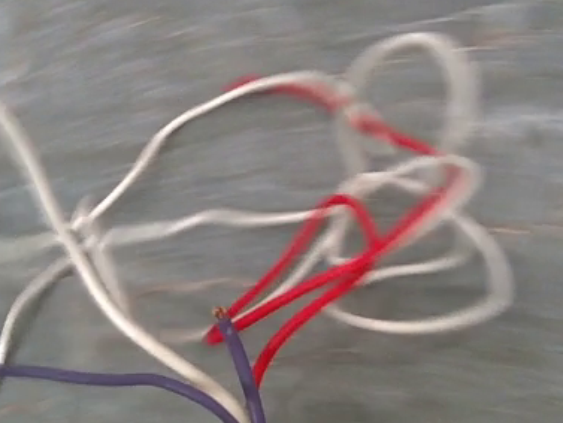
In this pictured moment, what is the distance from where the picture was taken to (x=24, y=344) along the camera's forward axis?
4.77 inches

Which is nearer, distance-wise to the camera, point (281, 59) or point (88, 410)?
point (88, 410)

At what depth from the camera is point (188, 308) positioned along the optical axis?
0.400 ft

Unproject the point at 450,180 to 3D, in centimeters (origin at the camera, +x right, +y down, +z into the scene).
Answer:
(3.7, -0.7, 12.9)

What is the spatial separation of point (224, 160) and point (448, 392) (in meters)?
0.069

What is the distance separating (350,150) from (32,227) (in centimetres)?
7.5

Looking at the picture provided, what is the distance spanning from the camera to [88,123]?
0.142 meters

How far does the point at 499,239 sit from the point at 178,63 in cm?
8.6

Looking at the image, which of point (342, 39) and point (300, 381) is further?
point (342, 39)

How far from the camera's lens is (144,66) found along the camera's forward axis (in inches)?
5.79

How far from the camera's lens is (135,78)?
0.478 feet

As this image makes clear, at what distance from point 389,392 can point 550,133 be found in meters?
0.068

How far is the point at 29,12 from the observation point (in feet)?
0.515

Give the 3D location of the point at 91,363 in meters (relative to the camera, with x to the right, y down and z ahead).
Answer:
(-0.040, 0.032, 0.119)

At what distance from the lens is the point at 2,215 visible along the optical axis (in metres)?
0.134

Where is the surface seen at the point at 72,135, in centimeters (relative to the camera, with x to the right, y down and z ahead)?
(-5.1, -1.8, 14.1)

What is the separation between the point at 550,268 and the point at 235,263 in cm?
6.5

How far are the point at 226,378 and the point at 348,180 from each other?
50mm

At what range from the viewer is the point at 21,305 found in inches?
4.91

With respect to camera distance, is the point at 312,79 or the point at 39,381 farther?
the point at 312,79

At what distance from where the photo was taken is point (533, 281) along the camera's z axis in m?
0.119
